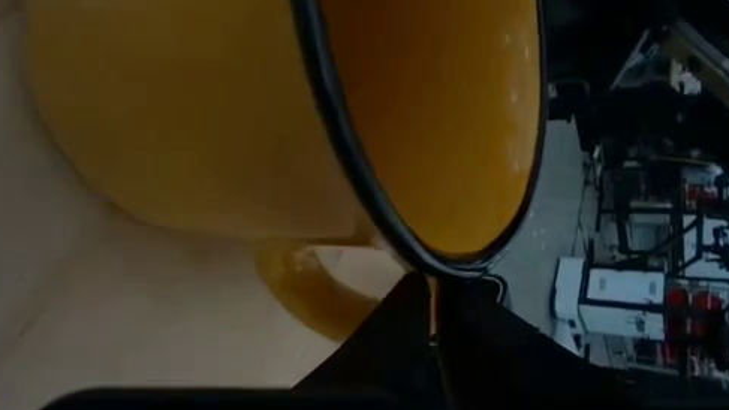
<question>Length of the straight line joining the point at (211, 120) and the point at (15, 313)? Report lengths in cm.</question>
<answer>My estimate is 7.5cm.</answer>
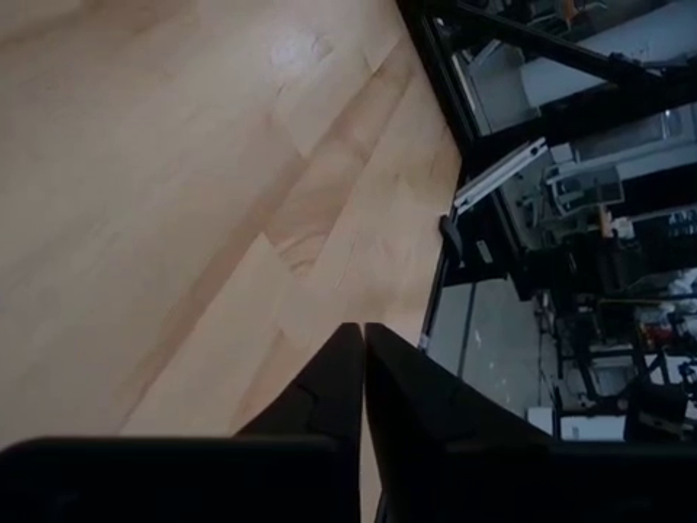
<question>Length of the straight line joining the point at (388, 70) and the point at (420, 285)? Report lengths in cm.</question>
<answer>My estimate is 23.6cm.</answer>
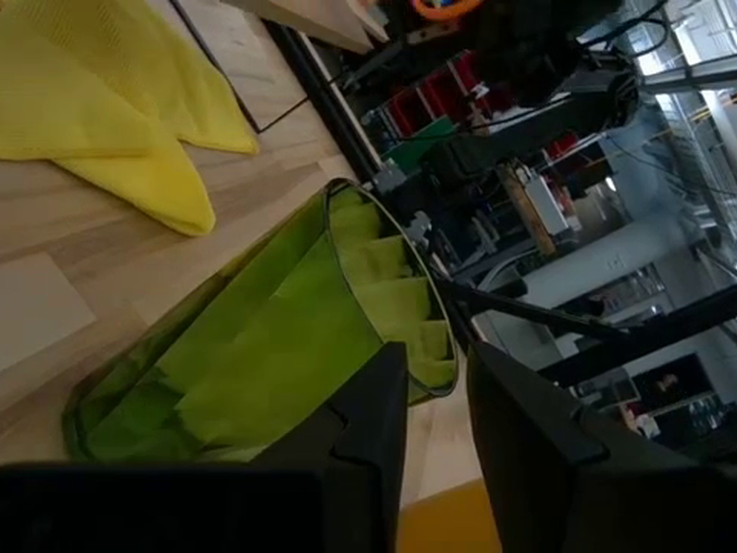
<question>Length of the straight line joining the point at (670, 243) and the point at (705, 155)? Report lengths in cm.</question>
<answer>My estimate is 78.5cm.</answer>
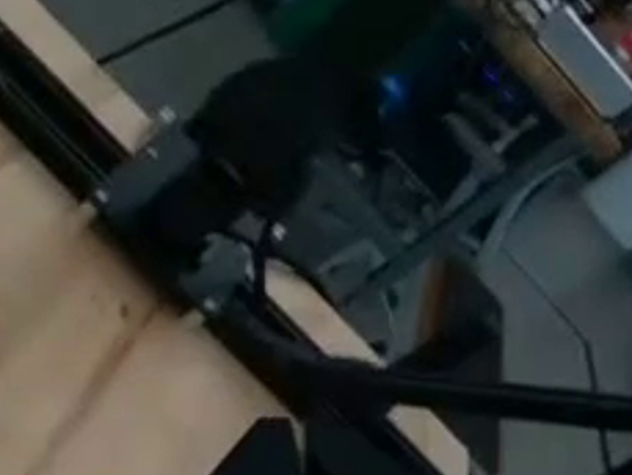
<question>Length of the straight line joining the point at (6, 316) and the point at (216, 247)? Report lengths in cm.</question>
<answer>My estimate is 19.9cm.</answer>
